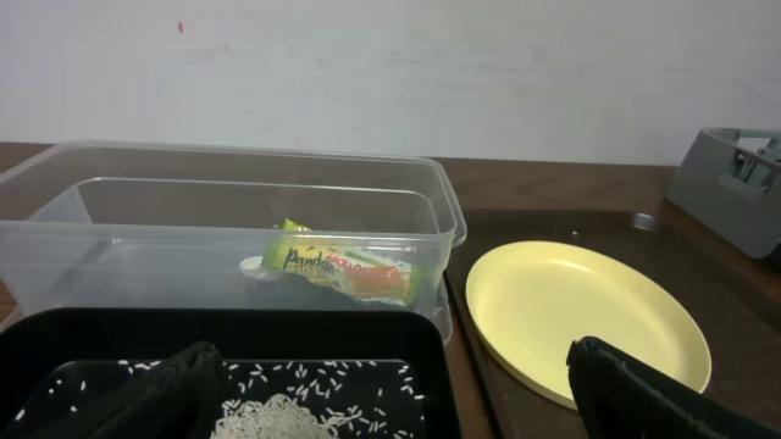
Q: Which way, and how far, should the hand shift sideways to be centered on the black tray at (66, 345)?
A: 8.4 inches to the left
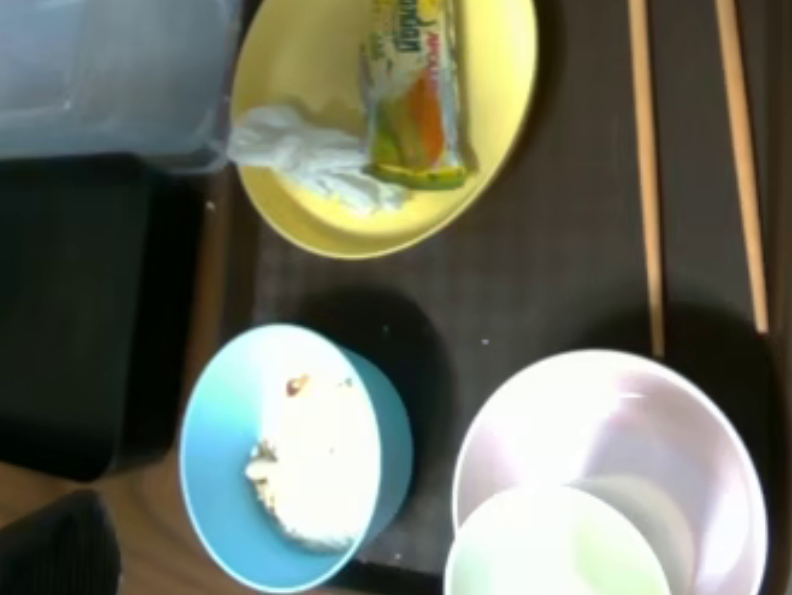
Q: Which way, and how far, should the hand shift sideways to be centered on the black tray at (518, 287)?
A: 0.5 inches to the right
